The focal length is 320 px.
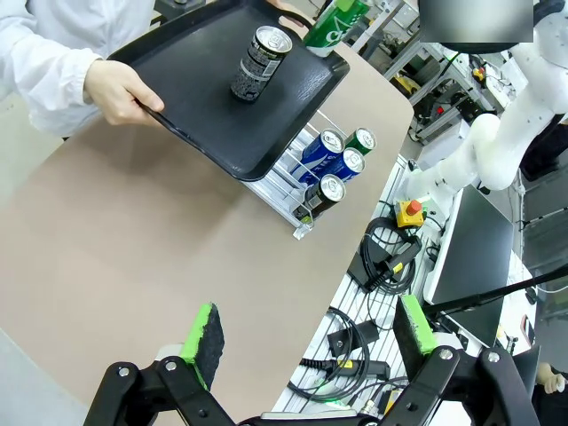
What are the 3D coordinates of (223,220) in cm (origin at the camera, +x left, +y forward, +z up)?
(11.0, 57.9, -0.6)

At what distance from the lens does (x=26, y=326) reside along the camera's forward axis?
0.368m

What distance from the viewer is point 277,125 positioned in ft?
1.675

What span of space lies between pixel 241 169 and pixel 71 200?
30.6 centimetres

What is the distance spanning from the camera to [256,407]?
0.487 metres

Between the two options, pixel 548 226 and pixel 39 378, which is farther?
pixel 548 226

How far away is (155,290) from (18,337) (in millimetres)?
258

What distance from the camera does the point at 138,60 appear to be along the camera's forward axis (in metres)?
0.429

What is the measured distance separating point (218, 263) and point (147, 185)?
7.39 inches

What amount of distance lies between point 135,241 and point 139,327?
0.467 ft

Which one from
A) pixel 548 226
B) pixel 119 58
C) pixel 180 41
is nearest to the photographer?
pixel 119 58

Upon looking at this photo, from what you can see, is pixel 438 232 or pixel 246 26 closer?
pixel 246 26

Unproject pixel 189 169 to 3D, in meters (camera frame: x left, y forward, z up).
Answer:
(0.177, 0.582, 0.089)

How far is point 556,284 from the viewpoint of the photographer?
208.2 centimetres

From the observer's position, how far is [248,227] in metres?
0.597

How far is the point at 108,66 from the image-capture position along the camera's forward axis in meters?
0.359

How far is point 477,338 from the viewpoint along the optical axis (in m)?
0.853
